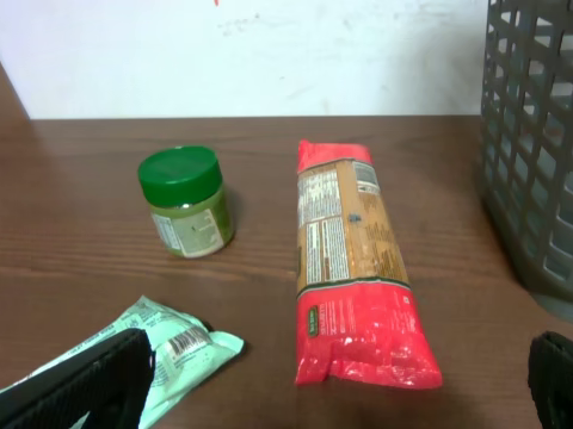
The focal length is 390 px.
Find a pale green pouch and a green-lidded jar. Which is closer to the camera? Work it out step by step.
Pale green pouch: at (191, 349), depth ~ 24.0 cm
Green-lidded jar: at (178, 173), depth ~ 31.8 cm
Comparison: 24.0 < 31.8
Closer to the camera: pale green pouch
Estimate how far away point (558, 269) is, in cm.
27.8
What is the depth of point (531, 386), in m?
0.09
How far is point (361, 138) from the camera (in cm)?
54.6
